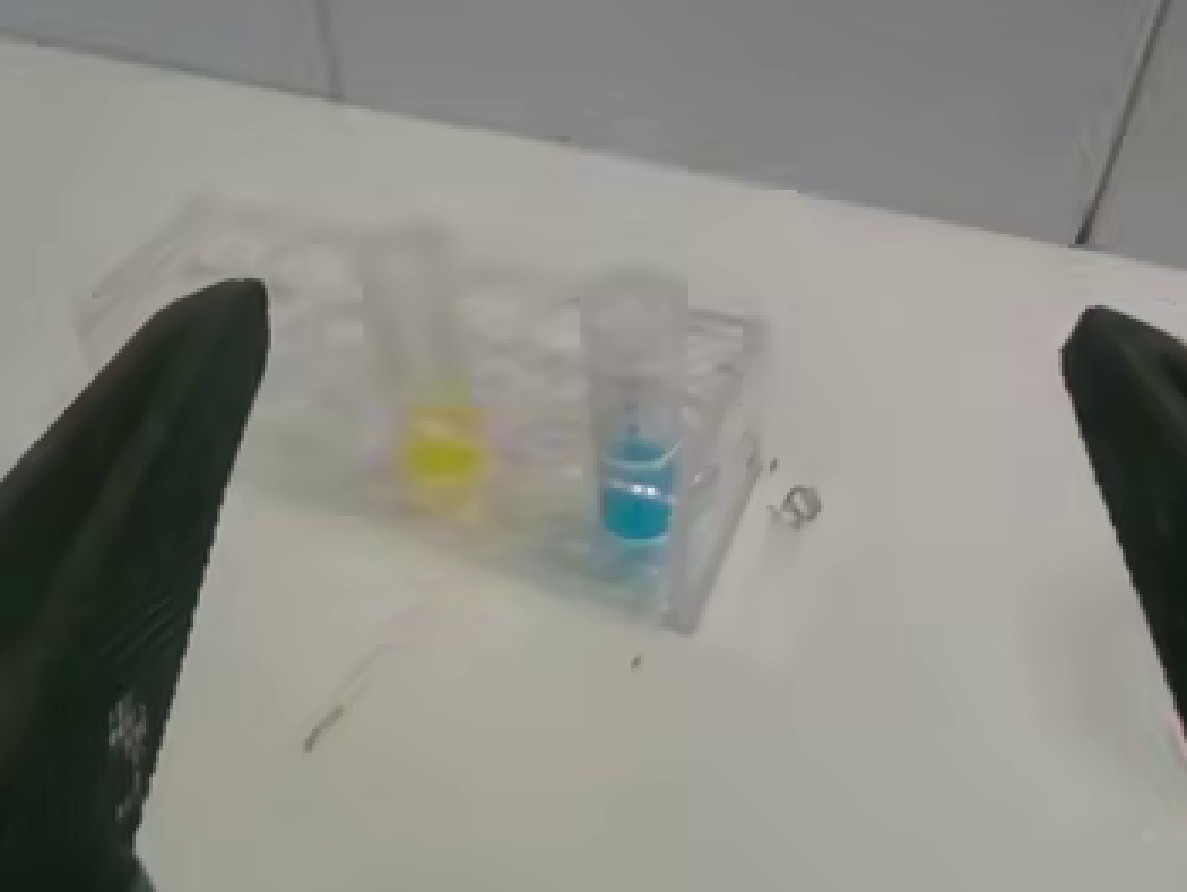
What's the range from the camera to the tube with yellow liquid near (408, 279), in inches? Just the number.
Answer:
20.1
